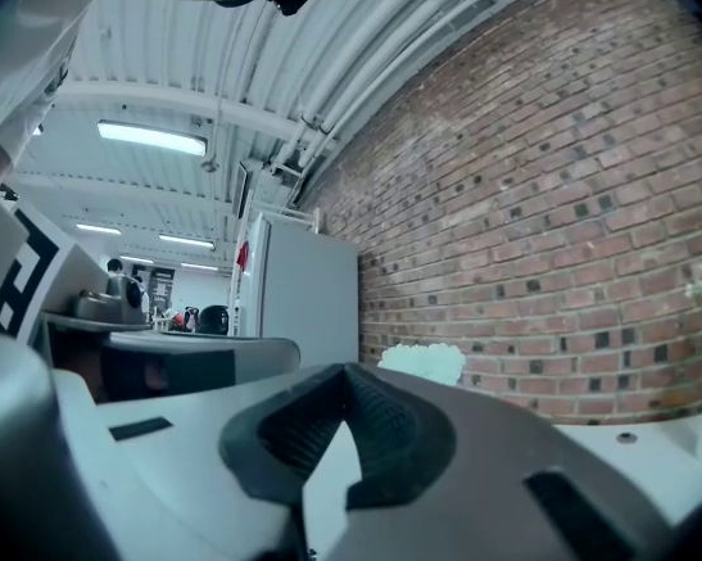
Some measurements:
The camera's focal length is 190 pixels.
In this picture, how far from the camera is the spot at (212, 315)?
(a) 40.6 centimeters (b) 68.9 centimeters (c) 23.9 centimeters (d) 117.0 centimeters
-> d
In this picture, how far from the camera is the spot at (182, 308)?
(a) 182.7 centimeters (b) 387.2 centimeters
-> b
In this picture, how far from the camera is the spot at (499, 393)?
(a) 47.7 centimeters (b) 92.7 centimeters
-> a
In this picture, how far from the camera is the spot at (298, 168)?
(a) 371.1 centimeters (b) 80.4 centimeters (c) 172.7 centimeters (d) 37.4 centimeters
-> c
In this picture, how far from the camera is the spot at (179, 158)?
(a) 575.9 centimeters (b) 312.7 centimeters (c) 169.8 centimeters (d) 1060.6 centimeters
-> c
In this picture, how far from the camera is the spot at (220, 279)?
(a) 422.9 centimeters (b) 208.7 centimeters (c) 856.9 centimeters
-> a
